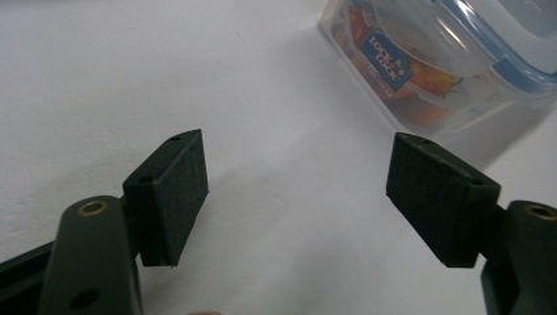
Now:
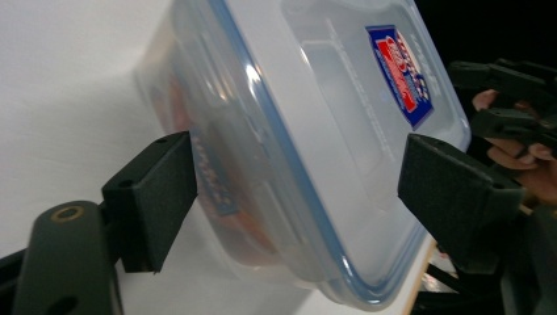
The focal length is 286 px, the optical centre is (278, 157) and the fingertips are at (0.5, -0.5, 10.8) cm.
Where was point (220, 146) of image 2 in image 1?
[395, 27]
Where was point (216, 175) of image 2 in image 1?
[390, 56]
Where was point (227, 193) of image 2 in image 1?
[401, 65]
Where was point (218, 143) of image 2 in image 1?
[394, 25]
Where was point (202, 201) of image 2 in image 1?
[379, 88]
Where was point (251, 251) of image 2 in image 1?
[424, 107]
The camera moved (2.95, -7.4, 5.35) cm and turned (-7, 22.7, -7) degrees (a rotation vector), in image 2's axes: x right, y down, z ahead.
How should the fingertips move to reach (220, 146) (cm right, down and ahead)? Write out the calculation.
Same point in image 1: (395, 27)
Lens distortion: small
Corrected for the turn = (395, 27) rotated by (7, -22.7, 7) degrees = (295, 4)
Shift in y = 4 - 146 = -142 px
Pixels from centre = 4 - 157 = -153 px
Depth = (focal length * move down - pixels from centre * move ahead) / shift = (286 * (-7.4) - (-153) * 5.35) / (-142) = (-2116.4 - (-818.55)) / (-142) = -1297.85 / (-142) = 9.1 cm
Right of the camera = (x - centre x) * depth / focal length = (220 - 278) * 9.1 / 286 = -1.8 cm
Down from the camera = (y - centre y) * depth / focal length = (146 - 157) * 9.1 / 286 = -0.3 cm
Offset = (right, down, depth) - fingertips = (-1.8, -0.3, 9.1) - (0.5, -0.5, 10.8) = (-2.3, 0.2, -1.7) cm
If I closed now, would that point be between the fingertips? maybe
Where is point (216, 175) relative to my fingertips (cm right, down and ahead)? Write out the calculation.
Same point in image 1: (390, 56)
Lens distortion: small
Corrected for the turn = (390, 56) rotated by (7, -22.7, 7) degrees = (287, 32)
Shift in y = 32 - 175 = -143 px
Pixels from centre = 32 - 157 = -125 px
Depth = (focal length * move down - pixels from centre * move ahead) / shift = (286 * (-7.4) - (-125) * 5.35) / (-143) = (-2116.4 - (-668.75)) / (-143) = -1447.65 / (-143) = 10.1 cm
Right of the camera = (x - centre x) * depth / focal length = (216 - 278) * 10.1 / 286 = -2.2 cm
Down from the camera = (y - centre y) * depth / focal length = (175 - 157) * 10.1 / 286 = 0.6 cm
Offset = (right, down, depth) - fingertips = (-2.2, 0.6, 10.1) - (0.5, -0.5, 10.8) = (-2.7, 1.1, -0.7) cm
If I closed now, would that point be between the fingertips? maybe
